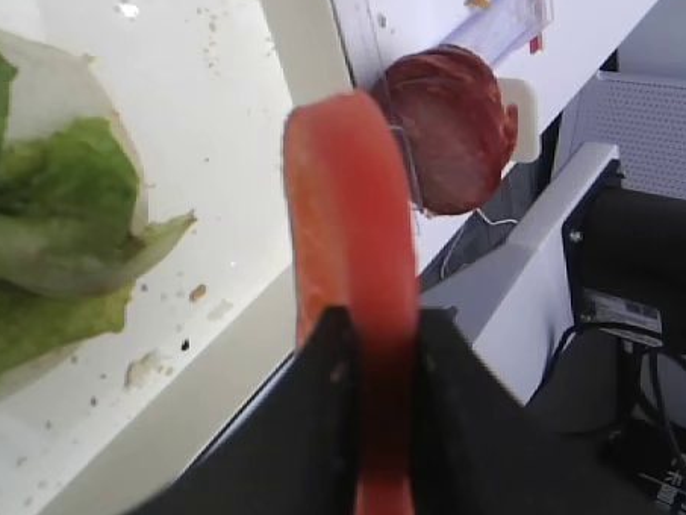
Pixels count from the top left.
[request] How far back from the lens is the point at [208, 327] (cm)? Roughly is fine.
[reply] About 27 centimetres from the camera.
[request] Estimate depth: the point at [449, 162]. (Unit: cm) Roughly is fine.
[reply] About 27 centimetres.
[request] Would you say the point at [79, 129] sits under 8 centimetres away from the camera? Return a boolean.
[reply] false
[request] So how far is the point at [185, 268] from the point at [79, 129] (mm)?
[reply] They're about 78 millimetres apart.
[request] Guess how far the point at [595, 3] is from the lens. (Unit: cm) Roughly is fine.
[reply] I'd estimate 45 centimetres.
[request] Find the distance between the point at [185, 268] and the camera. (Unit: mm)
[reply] 252 millimetres from the camera.
